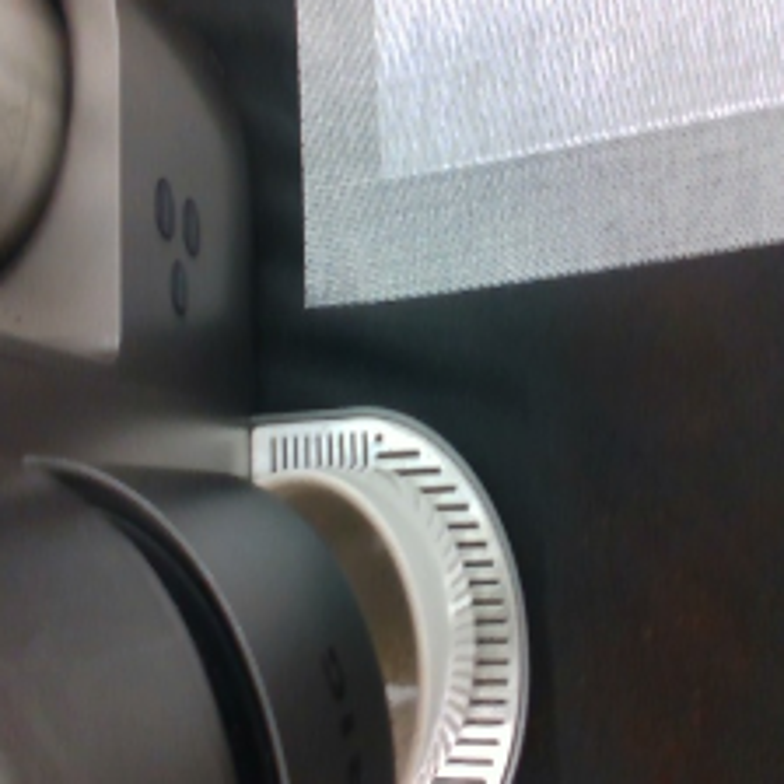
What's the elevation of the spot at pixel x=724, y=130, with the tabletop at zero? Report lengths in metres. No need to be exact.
0.00 m
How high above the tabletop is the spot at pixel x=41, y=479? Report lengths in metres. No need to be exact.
0.28 m
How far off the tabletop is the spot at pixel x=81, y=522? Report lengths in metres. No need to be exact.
0.28 m
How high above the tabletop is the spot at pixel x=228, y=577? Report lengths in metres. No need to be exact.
0.27 m
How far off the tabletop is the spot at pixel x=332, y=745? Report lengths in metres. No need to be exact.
0.25 m
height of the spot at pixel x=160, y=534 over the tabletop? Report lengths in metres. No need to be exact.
0.27 m
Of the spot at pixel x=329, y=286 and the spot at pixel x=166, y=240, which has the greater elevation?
the spot at pixel x=166, y=240
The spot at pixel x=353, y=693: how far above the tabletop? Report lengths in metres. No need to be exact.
0.23 m
